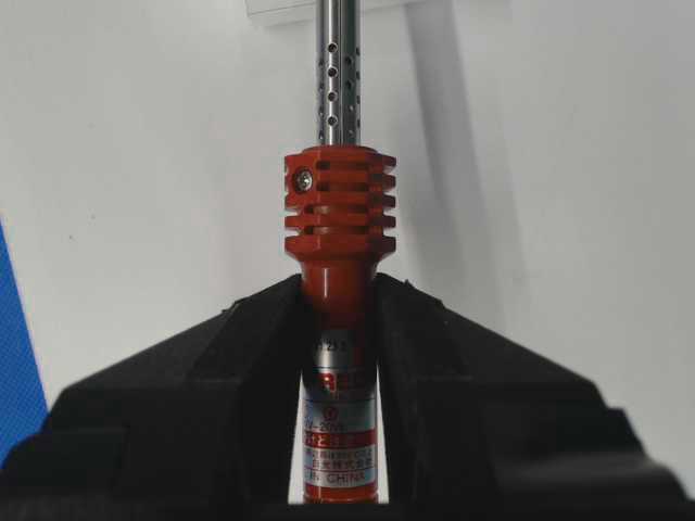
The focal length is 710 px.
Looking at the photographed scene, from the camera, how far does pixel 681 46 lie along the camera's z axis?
189mm

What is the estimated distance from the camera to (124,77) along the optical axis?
0.195 meters

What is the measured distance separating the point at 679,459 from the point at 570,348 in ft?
0.151

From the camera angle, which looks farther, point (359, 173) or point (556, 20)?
point (556, 20)

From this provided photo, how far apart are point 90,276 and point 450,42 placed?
12.1 centimetres

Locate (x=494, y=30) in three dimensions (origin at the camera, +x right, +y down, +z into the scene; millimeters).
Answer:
(41, -65, 190)

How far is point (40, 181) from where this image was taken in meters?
0.201

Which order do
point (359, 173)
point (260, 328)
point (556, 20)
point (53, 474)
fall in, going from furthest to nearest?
1. point (556, 20)
2. point (359, 173)
3. point (260, 328)
4. point (53, 474)

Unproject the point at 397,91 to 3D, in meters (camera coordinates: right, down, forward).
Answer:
(0.015, -0.049, 0.193)

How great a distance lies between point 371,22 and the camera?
0.191 metres

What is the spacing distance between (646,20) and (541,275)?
0.073 meters

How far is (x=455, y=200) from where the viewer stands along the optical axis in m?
0.196

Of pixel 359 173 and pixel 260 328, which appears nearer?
pixel 260 328

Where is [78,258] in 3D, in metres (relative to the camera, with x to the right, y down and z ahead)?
(-0.076, -0.003, 0.204)

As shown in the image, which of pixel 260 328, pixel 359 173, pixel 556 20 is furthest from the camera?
pixel 556 20

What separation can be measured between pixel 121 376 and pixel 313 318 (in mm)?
64

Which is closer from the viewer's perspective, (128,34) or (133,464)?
(133,464)

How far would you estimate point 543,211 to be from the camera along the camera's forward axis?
0.196m

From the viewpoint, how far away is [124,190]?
20.0 cm

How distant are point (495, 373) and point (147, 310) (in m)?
0.141

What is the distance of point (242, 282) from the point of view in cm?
20.2

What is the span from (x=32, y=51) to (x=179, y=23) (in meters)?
0.042

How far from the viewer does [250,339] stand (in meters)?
0.102
